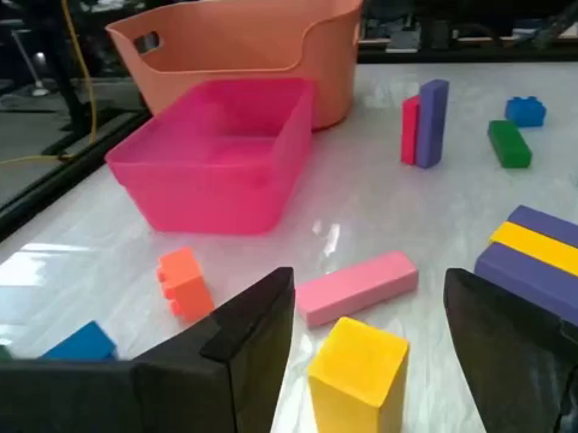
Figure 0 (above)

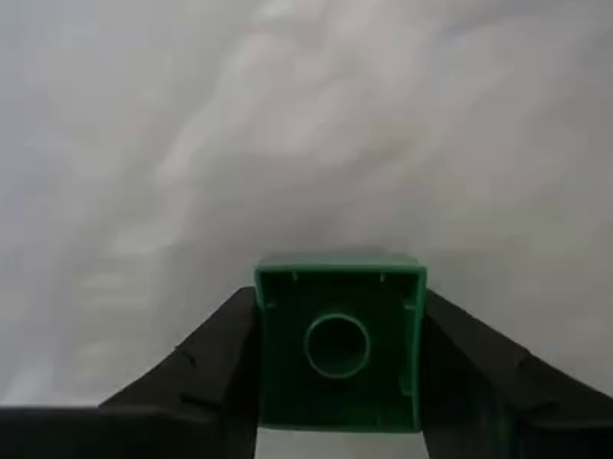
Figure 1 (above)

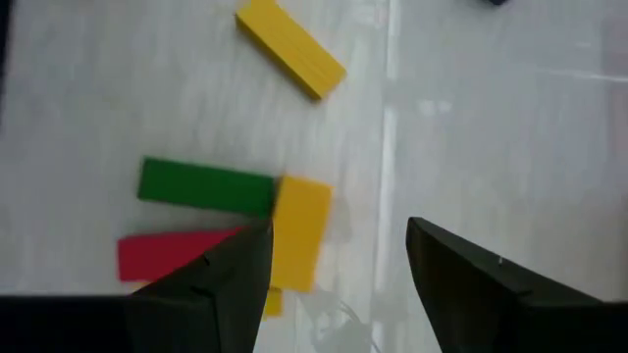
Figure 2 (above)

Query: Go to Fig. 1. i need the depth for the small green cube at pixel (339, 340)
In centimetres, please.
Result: About 9.8 cm
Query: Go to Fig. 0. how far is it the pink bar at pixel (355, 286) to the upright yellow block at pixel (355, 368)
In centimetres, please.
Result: About 9.8 cm
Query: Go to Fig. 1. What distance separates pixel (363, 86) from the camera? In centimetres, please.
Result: About 11.8 cm
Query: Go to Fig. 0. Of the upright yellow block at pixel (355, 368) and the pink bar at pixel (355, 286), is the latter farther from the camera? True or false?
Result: True
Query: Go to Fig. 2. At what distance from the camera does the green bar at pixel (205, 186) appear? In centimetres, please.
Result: About 18.1 cm
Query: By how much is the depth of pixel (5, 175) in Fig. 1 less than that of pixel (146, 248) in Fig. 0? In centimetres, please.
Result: 20.3 cm
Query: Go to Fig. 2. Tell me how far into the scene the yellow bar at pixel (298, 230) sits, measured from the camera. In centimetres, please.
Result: About 17.3 cm
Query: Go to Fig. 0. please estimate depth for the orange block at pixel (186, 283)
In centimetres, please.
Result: About 23.2 cm
